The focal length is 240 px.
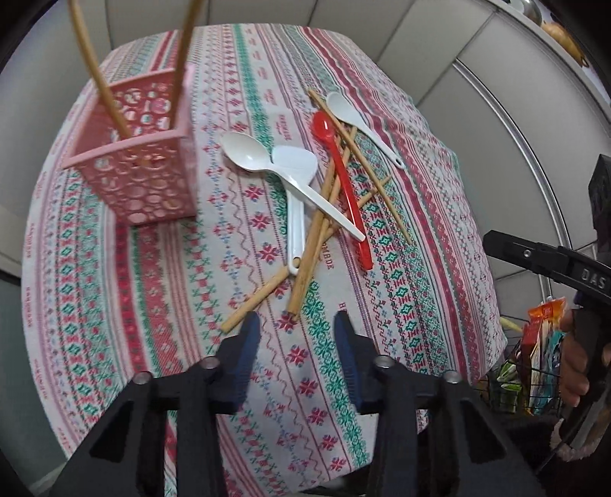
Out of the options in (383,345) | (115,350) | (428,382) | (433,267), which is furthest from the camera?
(433,267)

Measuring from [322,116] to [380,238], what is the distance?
0.521 ft

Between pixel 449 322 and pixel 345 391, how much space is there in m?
0.148

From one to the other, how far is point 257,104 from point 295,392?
31.2 centimetres

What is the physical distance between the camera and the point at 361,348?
8.8 centimetres

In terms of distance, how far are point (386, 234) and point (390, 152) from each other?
4.72 inches

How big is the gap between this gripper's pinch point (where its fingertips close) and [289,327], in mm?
55

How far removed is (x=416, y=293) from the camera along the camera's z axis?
221mm

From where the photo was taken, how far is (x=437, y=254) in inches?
9.61

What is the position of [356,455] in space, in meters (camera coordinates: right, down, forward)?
(0.054, 0.183, 0.156)

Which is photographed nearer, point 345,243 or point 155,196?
point 155,196

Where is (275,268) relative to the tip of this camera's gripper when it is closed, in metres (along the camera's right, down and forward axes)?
(-0.019, -0.026, 0.061)

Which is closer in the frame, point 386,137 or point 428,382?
point 428,382

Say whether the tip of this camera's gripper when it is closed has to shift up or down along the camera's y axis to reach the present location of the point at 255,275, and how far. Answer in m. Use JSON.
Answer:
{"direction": "up", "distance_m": 0.021}

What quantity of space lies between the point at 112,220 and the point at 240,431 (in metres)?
0.211

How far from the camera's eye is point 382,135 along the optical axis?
10.81 inches

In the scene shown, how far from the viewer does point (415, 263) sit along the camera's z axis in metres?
0.231

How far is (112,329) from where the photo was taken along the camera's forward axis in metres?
0.140

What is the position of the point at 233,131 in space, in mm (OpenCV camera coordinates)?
(-70, -135, 218)

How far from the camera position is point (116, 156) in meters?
0.086

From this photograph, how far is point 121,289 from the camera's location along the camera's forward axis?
15.2 cm

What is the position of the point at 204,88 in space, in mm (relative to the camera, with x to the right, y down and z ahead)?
(-127, -228, 237)

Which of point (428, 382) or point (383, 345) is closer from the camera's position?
point (428, 382)

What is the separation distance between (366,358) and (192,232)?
0.163 metres

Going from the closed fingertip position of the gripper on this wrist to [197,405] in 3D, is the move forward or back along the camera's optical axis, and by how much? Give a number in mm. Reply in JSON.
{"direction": "back", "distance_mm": 75}

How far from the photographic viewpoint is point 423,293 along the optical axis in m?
0.224

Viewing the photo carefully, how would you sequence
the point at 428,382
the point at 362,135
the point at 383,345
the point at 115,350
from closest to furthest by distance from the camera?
the point at 428,382 → the point at 115,350 → the point at 383,345 → the point at 362,135
